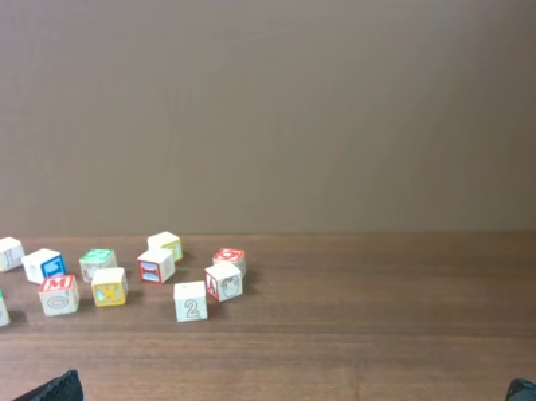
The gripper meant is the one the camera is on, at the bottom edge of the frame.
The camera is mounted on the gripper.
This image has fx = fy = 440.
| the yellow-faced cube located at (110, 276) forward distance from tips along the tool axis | 331 millimeters |
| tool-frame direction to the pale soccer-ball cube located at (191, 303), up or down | Down |
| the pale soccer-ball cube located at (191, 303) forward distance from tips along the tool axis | 294 millimeters |
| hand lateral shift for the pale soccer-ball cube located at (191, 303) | Left by 102 millimeters |
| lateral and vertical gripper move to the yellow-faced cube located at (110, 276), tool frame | Left by 196 millimeters / down by 156 millimeters |
